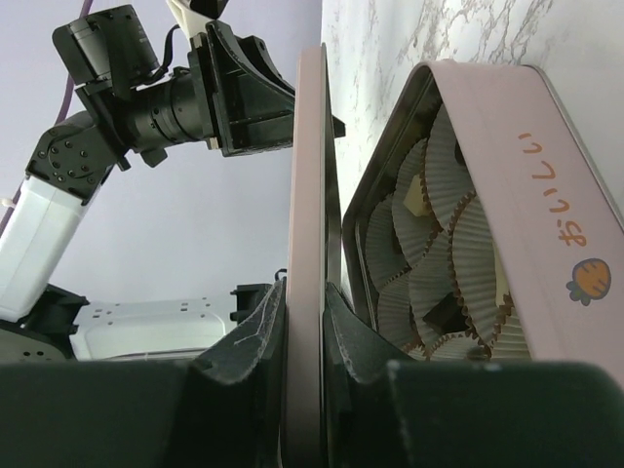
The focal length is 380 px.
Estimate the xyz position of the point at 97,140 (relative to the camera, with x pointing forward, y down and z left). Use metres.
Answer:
(0.342, -0.085, 0.192)

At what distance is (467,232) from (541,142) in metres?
0.054

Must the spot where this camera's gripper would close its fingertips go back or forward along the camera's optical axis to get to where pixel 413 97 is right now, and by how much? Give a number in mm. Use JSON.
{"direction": "forward", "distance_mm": 58}

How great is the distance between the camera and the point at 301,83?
0.157 meters

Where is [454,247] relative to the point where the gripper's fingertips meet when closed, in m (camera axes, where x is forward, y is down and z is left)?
(0.049, -0.014, -0.077)

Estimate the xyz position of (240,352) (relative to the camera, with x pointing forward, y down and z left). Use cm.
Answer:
(8.0, 2.5, 1.5)

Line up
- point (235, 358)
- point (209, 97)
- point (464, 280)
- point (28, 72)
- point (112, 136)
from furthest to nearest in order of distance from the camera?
point (28, 72), point (112, 136), point (209, 97), point (464, 280), point (235, 358)

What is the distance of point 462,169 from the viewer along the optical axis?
214mm

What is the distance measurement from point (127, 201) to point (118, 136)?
0.428 metres

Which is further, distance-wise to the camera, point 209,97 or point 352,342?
point 209,97

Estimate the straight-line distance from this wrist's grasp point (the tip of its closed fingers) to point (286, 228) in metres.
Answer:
0.675

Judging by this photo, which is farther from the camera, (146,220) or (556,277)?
(146,220)

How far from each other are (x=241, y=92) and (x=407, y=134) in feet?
0.479

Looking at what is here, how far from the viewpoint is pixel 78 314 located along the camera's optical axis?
1.509 feet

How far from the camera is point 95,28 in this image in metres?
0.312

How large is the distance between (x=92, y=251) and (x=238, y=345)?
801 millimetres

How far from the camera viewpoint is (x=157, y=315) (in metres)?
0.471

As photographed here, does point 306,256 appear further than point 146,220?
No

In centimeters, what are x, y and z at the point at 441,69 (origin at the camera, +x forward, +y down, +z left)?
(16.7, -7.3, -5.8)

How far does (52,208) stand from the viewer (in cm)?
35.9

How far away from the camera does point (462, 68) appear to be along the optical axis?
0.556 feet

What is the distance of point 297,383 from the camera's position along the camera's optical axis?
0.321ft

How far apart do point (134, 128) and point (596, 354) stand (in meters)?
0.369

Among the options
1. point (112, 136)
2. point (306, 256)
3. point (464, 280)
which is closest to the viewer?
point (306, 256)

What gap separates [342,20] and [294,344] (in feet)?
1.710

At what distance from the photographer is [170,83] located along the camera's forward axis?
33.0cm

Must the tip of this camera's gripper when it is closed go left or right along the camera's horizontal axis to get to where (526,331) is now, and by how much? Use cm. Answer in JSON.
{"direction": "right", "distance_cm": 7.0}
